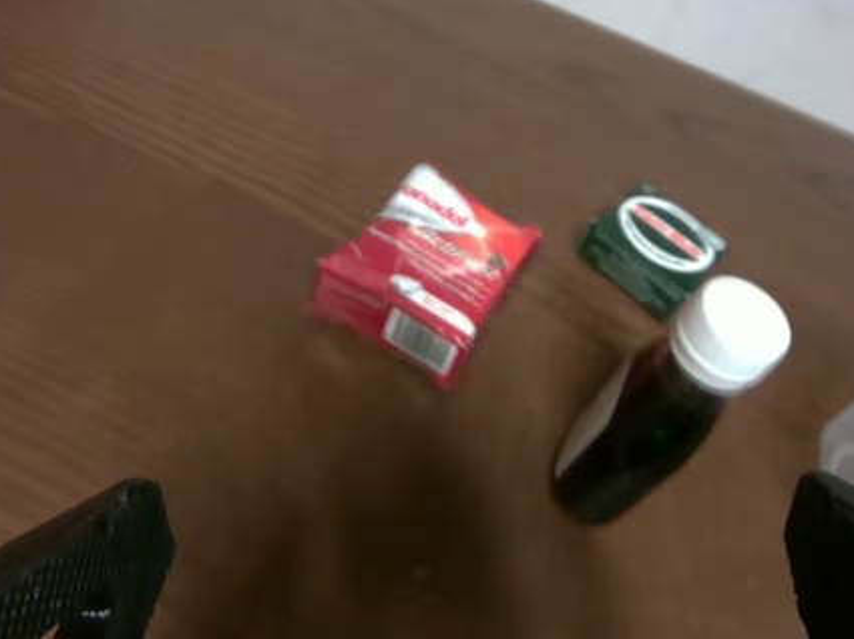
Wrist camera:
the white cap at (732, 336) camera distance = 18.8 cm
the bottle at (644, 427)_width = 3.5 cm
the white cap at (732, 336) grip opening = 3.5 cm
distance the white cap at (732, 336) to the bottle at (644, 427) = 4.5 cm
